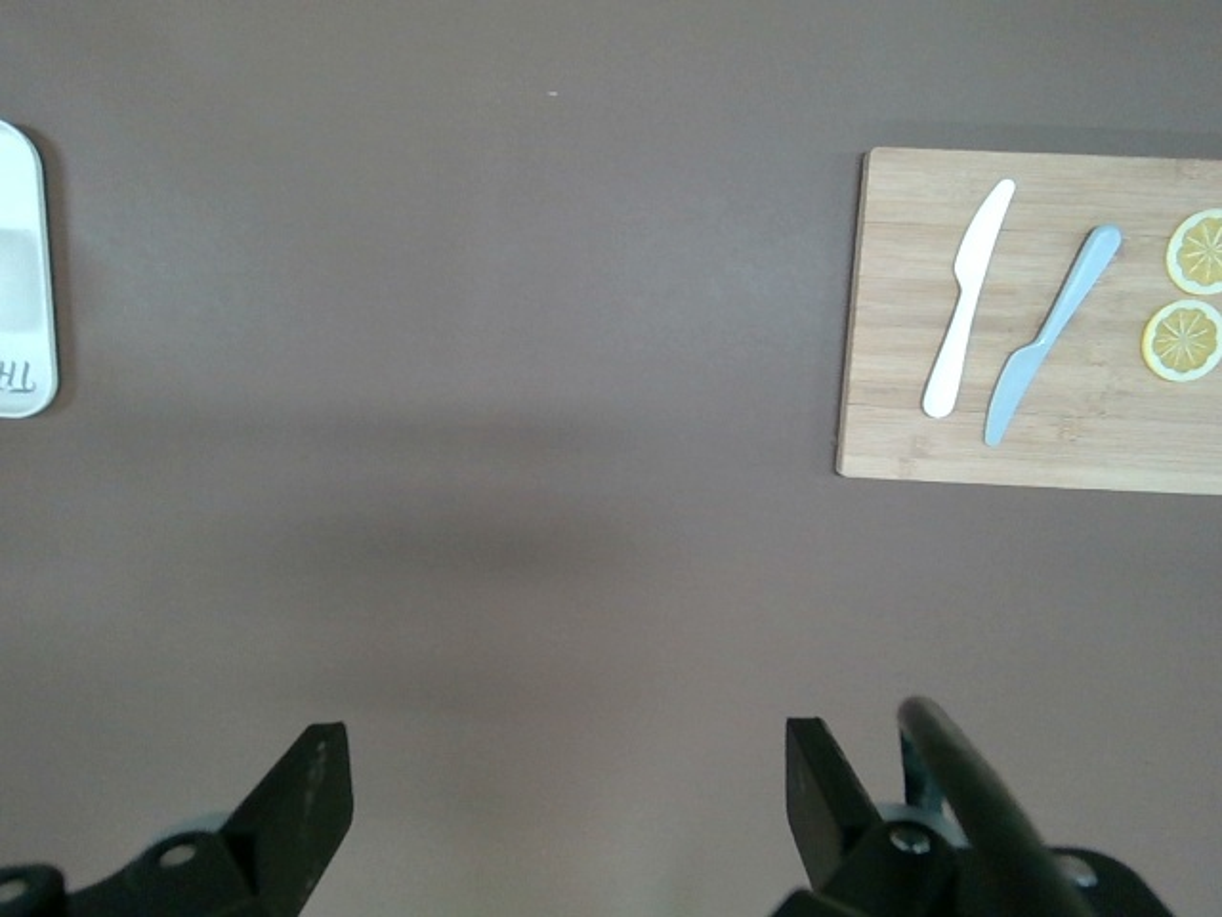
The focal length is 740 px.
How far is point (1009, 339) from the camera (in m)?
0.540
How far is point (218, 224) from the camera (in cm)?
55.3
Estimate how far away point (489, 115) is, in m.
0.536
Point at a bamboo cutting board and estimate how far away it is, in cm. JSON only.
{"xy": [1100, 425], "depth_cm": 54.9}
